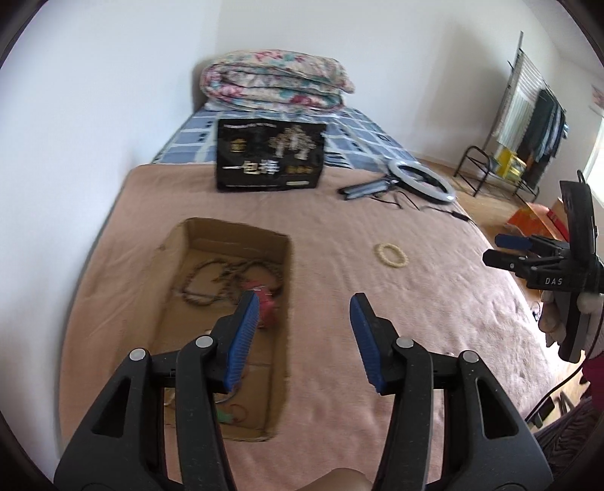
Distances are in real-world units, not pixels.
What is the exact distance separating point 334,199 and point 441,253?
27.5 cm

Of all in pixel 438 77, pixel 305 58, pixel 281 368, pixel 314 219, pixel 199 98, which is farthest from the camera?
pixel 438 77

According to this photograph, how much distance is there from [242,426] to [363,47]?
1.874 m

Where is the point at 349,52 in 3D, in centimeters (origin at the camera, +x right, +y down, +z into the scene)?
(31.7, -127.0, 119.5)

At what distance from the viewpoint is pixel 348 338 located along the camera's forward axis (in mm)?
288

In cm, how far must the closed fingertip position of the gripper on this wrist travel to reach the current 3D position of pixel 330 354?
18.3

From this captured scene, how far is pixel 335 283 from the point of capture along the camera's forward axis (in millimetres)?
353

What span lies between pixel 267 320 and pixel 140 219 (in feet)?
1.058

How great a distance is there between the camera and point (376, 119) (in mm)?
1592

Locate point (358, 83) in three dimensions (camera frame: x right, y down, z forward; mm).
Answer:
(395, -1109, 1373)

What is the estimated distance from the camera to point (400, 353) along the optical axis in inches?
2.70

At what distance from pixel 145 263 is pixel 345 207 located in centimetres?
41.0

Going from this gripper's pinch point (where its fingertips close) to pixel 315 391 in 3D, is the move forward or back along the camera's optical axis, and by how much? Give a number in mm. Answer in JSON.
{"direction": "forward", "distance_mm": 102}

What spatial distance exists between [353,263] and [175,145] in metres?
0.670

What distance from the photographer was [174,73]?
59.1 centimetres

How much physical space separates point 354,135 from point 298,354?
0.934 m

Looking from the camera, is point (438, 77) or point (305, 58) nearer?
point (305, 58)

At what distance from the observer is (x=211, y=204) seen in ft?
1.416

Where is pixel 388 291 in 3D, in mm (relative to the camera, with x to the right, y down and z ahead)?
(139, 87, 357)

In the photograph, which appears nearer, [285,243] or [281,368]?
[281,368]

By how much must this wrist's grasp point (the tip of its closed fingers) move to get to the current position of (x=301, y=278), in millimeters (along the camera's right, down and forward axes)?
(-2, 26, 220)

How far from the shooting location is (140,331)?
0.205 metres

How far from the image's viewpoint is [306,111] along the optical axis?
3.443ft

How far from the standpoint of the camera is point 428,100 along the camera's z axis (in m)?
1.475

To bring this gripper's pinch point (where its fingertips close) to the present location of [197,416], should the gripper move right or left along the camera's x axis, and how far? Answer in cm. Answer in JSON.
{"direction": "left", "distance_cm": 2.7}

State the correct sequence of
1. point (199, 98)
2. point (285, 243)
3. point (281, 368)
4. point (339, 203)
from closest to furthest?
point (281, 368) → point (285, 243) → point (339, 203) → point (199, 98)

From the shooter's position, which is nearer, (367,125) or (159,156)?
(159,156)
